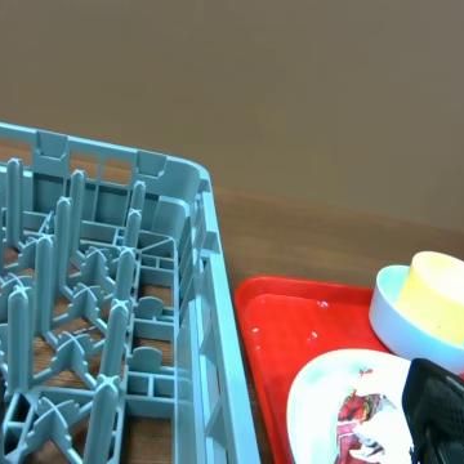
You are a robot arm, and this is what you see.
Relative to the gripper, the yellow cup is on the right.
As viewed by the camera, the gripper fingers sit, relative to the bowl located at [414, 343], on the left.
